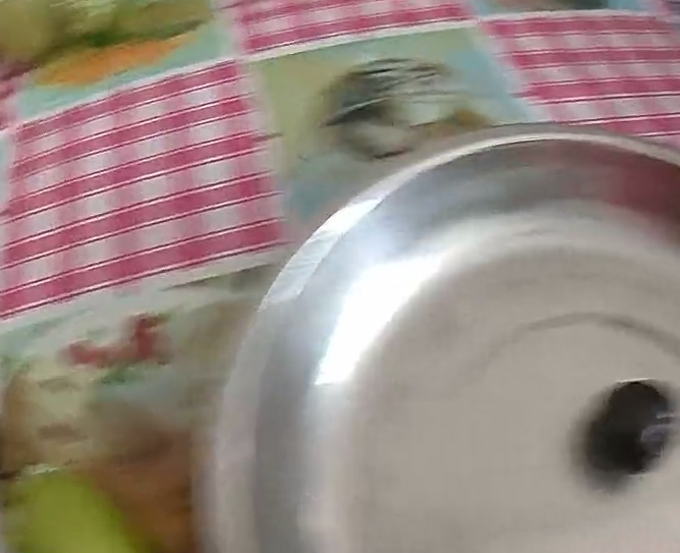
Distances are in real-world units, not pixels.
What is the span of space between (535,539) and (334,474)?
64mm

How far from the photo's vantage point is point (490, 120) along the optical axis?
0.873 ft

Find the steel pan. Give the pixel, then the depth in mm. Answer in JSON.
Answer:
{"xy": [442, 305], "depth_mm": 211}

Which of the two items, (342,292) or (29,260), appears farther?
(29,260)

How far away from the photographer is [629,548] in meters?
0.162

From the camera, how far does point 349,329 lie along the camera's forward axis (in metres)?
0.199

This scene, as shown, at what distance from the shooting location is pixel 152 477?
184 mm

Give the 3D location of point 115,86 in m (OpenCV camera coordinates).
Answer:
(-0.112, -0.103, 0.300)

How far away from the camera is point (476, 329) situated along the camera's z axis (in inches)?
8.13

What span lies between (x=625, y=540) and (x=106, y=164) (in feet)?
0.834

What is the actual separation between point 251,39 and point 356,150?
0.102m

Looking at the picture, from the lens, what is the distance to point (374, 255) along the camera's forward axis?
0.670ft

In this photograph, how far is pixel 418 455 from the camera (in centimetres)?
18.3

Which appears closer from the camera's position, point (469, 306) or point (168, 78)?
point (469, 306)

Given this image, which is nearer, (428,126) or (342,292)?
(342,292)

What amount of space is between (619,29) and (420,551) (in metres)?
0.295

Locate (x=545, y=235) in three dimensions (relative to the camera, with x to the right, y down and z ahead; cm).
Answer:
(7.6, -1.7, 22.3)

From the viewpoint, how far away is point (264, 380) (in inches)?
6.75
